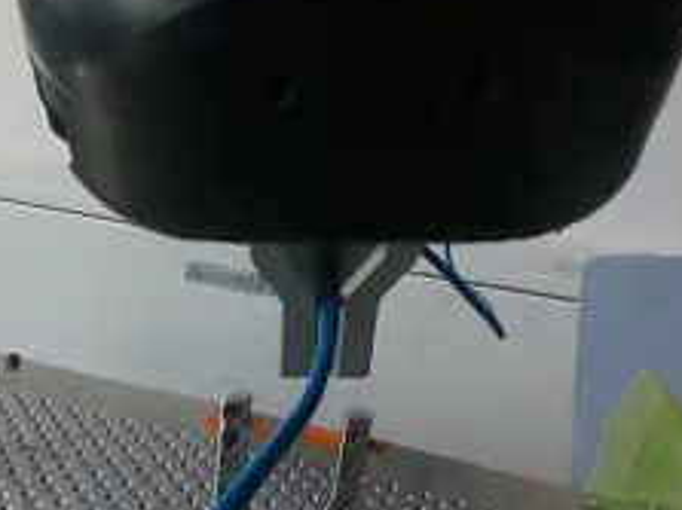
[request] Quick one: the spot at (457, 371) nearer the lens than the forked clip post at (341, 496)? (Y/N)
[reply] N.
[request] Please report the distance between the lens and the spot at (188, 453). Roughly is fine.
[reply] 22 inches.
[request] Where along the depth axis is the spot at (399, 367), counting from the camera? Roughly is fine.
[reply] 42 inches.
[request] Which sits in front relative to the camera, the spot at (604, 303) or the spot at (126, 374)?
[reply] The spot at (604, 303).
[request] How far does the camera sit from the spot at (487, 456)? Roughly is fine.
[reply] 42 inches.
